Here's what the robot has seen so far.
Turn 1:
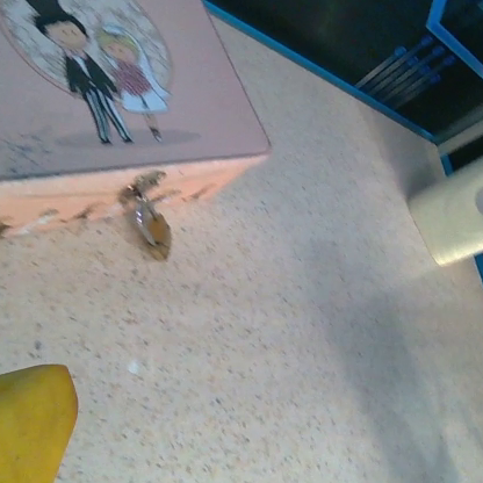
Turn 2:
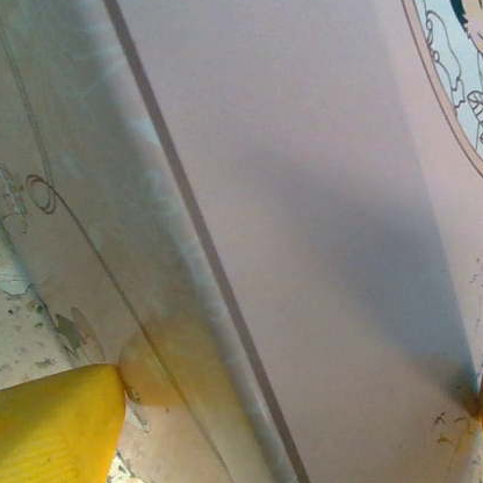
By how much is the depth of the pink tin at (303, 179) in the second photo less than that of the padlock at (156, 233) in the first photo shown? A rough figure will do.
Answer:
278 millimeters
